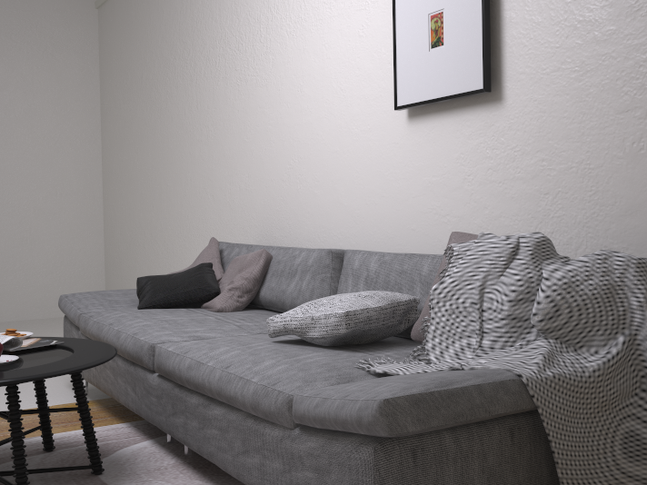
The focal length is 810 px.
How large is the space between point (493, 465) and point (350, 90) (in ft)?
7.70

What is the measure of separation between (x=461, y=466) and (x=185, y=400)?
3.81 feet

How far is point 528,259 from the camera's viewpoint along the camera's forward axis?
2334mm

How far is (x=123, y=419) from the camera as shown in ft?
11.8

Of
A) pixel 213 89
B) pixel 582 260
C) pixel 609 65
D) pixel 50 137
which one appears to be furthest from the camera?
pixel 50 137

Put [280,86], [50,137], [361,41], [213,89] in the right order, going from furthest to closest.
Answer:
1. [50,137]
2. [213,89]
3. [280,86]
4. [361,41]

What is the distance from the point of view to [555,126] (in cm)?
281

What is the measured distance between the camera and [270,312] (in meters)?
3.82

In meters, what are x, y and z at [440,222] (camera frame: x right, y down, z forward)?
(0.49, -0.08, 3.36)

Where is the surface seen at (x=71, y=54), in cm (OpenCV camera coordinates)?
(-237, -176, 750)

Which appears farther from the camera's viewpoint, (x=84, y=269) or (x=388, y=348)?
(x=84, y=269)

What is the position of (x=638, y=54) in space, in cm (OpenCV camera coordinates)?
(98, -59, 251)

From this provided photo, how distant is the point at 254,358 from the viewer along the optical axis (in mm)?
2543

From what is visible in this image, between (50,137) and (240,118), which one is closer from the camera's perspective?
(240,118)

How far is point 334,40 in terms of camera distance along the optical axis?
13.2ft

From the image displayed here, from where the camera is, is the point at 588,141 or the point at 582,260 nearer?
the point at 582,260

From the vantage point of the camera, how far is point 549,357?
206 cm

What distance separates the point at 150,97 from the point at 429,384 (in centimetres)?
507

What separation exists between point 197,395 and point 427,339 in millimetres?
802

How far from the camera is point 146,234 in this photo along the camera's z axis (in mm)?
6607

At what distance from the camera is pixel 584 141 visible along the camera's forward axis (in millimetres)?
2701

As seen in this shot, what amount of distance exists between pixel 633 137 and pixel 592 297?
0.63 m

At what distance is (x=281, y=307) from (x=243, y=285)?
0.76 ft
